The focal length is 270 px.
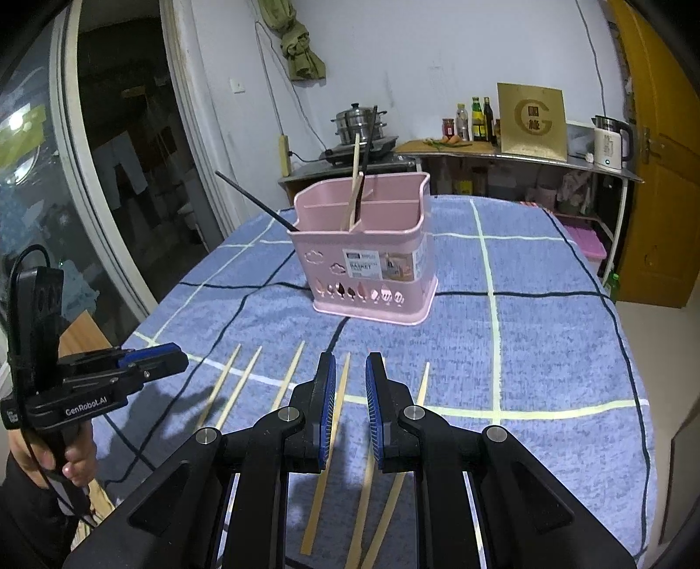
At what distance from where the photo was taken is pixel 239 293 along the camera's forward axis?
41.5 centimetres

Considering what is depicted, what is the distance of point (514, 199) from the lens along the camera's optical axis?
46.94 inches

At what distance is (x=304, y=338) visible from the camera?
0.304m

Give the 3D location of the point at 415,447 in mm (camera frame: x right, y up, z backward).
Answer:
(20, -45, -67)

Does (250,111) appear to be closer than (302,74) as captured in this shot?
Yes

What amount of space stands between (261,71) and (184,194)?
86.27 inches

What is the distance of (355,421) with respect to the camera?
0.688 ft

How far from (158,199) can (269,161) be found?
2.443 metres

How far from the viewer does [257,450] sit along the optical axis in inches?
2.37

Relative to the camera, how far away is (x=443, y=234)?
1.412 ft

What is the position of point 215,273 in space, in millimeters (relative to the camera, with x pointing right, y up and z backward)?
(-271, 41, -504)

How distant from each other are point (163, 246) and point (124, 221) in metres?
0.676

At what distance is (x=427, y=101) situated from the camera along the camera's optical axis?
1.184m

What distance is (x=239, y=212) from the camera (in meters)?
1.222

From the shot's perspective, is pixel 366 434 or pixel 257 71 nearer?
pixel 366 434

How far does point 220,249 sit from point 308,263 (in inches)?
16.51

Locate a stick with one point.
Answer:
(342, 385)

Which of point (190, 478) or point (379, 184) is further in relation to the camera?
point (379, 184)
